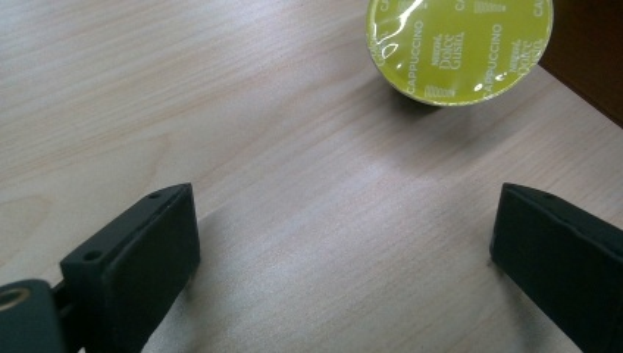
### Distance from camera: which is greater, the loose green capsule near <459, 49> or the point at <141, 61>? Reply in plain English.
Of the pair the loose green capsule near <459, 49> and the point at <141, 61>, the one farther out is the point at <141, 61>.

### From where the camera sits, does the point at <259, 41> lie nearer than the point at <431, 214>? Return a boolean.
false

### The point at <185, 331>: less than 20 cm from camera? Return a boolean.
true

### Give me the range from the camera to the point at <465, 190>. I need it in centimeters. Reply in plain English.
Measured from the camera, the point at <465, 190> is 11.7 cm away.

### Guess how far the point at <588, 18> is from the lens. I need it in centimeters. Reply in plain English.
In camera coordinates, the point at <588, 18> has a depth of 11.2 cm.

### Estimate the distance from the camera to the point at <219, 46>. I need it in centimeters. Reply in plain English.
The picture puts the point at <219, 46> at a depth of 14.5 cm.

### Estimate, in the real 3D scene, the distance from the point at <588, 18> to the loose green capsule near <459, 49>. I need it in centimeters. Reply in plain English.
The vector from the point at <588, 18> to the loose green capsule near <459, 49> has a length of 5.7 cm.

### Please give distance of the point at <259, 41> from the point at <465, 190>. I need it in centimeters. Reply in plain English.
The 3D distance between the point at <259, 41> and the point at <465, 190> comes to 10.8 cm.

